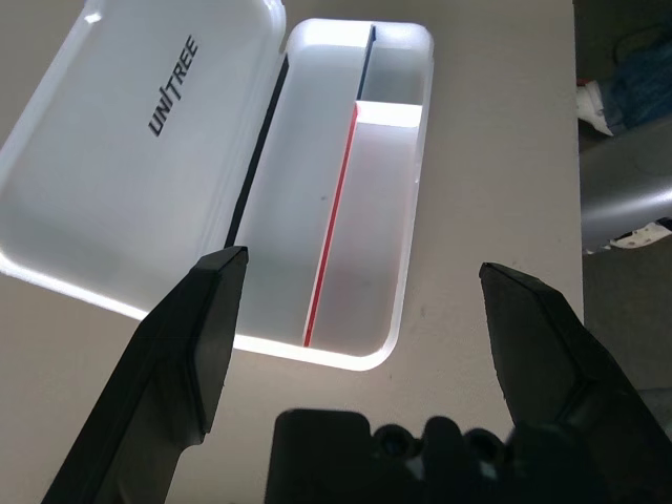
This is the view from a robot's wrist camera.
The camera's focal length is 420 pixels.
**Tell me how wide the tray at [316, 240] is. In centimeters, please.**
Somewhere near 8.7 centimeters.

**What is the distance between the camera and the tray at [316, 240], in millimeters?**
It's 207 millimeters away.

